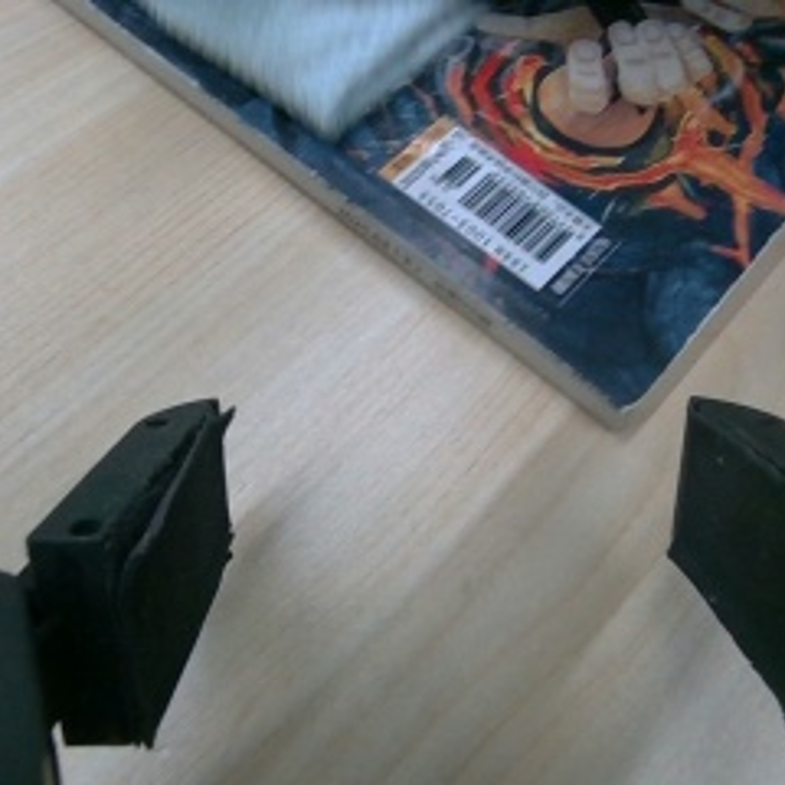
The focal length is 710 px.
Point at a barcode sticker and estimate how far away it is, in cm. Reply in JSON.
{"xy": [453, 174], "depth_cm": 13.7}
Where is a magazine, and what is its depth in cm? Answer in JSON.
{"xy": [580, 214], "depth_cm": 13.4}
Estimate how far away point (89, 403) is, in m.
0.124
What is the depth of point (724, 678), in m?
0.108
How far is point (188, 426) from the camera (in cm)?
8.5
